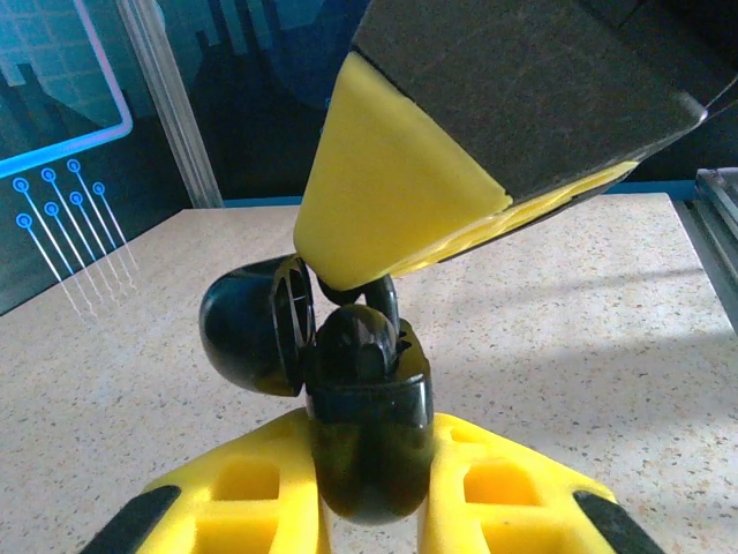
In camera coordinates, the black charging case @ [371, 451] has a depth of 6.4 centimeters.
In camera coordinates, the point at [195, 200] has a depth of 77.8 centimeters.
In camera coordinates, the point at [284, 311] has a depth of 7.2 centimeters.
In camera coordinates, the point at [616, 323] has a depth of 31.8 centimeters.
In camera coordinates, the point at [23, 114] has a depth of 53.8 centimeters.
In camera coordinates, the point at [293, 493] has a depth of 6.0 centimeters.
